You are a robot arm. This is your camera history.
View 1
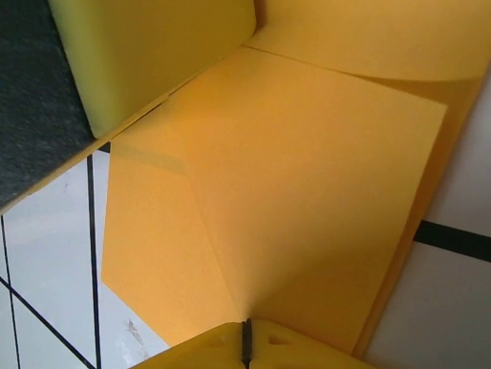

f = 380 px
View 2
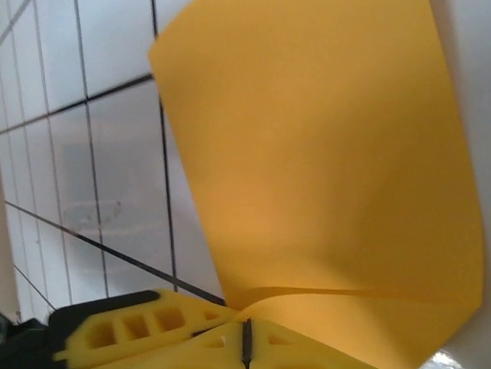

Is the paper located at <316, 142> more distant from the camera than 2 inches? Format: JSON {"result": true}
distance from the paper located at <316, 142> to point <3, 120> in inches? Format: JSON {"result_in": 20.6}
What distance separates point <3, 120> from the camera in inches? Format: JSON {"result_in": 19.6}
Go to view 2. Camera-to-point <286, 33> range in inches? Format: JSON {"result_in": 4.4}
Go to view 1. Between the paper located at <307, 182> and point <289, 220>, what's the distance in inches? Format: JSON {"result_in": 0.4}
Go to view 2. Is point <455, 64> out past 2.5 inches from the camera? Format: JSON {"result": true}
